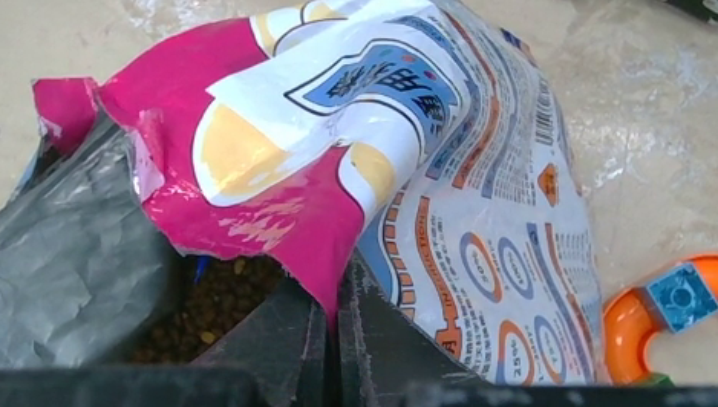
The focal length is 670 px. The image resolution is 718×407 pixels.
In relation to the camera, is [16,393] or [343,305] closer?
[16,393]

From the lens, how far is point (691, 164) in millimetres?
446

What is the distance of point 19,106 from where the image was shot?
47.4cm

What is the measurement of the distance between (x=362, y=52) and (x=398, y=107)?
21mm

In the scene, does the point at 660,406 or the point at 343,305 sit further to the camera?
the point at 343,305

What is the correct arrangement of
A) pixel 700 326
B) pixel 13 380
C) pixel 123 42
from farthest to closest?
pixel 123 42
pixel 700 326
pixel 13 380

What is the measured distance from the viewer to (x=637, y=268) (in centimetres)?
43.7

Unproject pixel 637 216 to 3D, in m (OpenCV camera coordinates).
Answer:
(0.182, 0.008, 0.442)

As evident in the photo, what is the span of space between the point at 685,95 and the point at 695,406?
47.4cm

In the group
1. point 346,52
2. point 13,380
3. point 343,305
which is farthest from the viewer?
point 346,52

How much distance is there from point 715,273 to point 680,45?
157 millimetres

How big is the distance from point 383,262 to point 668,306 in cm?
30.6

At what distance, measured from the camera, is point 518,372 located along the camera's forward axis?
0.187m

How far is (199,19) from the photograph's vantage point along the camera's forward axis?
0.478 metres

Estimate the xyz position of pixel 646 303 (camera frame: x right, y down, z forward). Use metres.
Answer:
(0.177, 0.061, 0.416)

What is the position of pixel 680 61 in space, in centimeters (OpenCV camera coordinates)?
(22.0, -9.7, 45.7)

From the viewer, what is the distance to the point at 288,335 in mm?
93

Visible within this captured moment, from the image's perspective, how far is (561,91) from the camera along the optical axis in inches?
18.02

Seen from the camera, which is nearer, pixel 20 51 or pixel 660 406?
pixel 660 406

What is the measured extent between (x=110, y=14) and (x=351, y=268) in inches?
16.79

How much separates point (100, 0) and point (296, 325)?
1.512ft

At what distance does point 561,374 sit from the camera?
0.207 meters

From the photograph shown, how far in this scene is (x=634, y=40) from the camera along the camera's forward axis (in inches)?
18.16
